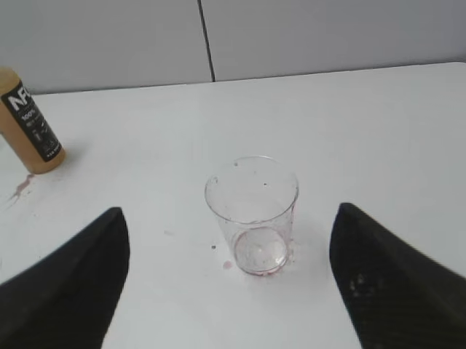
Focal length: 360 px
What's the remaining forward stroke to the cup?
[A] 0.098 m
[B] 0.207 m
B

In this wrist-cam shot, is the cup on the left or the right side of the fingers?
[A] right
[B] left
A

